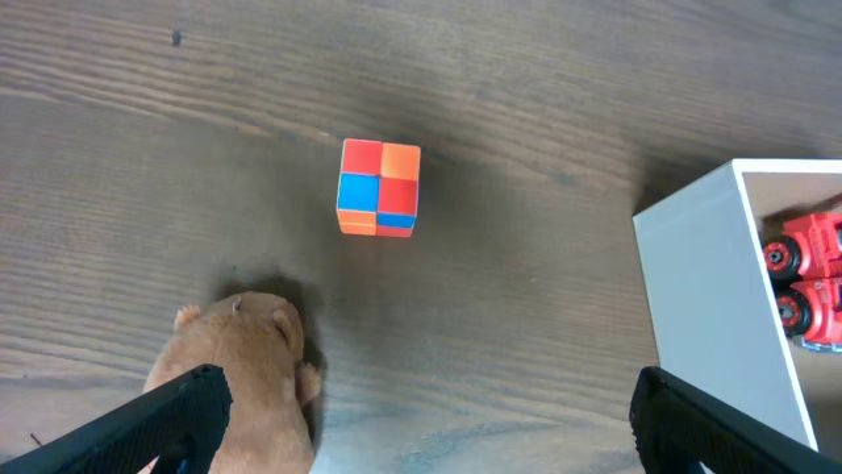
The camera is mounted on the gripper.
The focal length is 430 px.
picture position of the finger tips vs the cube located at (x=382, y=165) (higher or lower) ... Lower.
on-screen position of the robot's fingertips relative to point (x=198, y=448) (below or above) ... Above.
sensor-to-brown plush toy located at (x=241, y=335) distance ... 21 centimeters.
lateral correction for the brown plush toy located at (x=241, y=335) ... Left by 9 centimeters.
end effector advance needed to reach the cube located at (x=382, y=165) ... 19 centimeters.
